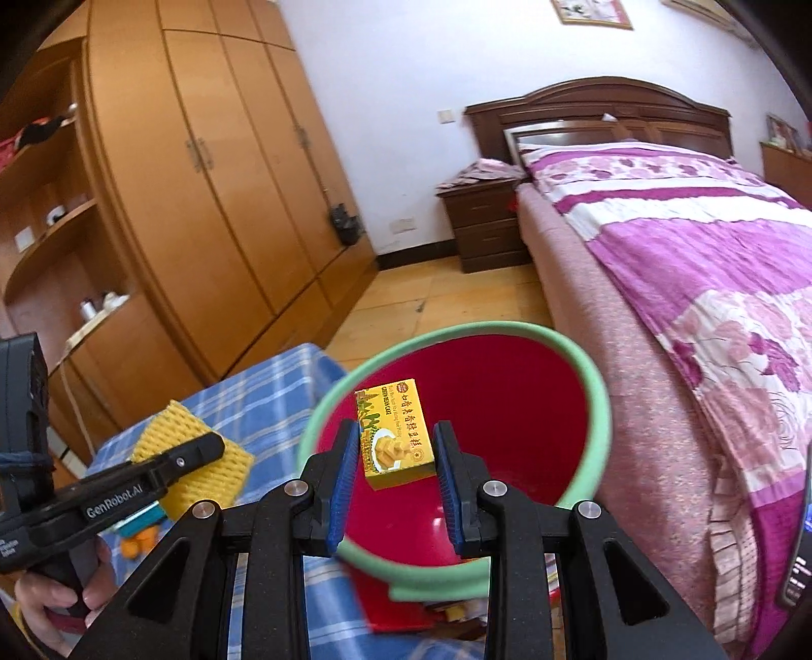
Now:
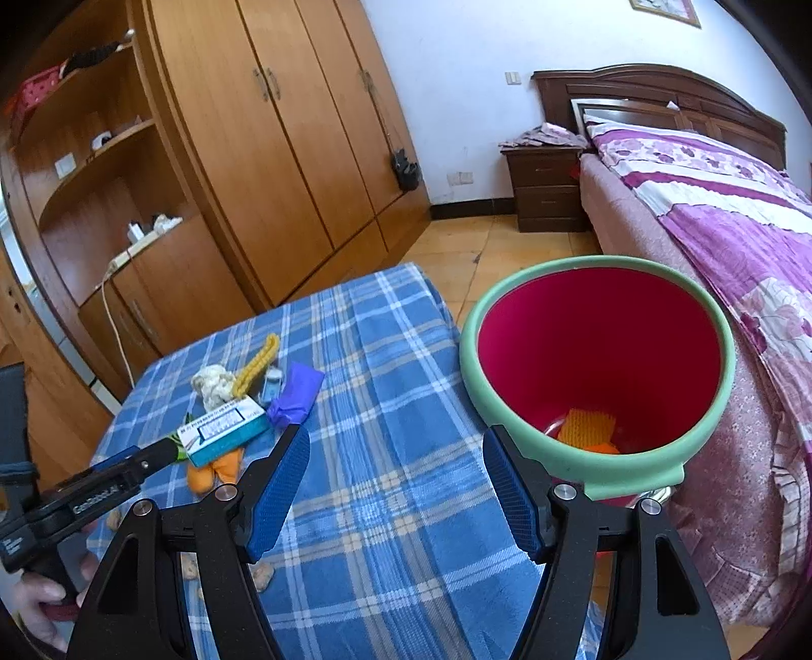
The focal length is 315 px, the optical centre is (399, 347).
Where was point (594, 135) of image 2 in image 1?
[529, 163]
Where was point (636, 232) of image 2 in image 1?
[563, 263]
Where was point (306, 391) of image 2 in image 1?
hidden
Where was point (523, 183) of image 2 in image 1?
[462, 223]
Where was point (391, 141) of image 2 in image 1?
[329, 196]
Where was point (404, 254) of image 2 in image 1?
[350, 309]
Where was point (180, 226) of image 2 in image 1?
[126, 304]
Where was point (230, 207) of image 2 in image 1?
[168, 284]
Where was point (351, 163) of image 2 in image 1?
[288, 225]
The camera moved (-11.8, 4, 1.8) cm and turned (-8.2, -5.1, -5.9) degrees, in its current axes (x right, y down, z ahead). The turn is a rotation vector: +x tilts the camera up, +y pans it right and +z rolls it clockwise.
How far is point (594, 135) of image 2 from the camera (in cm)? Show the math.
Match in image 1: (529, 163)
Lens distortion: too large to triangulate
Depth by eye ≈ 115.5 cm
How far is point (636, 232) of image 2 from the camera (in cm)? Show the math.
Match in image 1: (563, 263)
Lens distortion: too large to triangulate
Depth by eye ≈ 59.8 cm
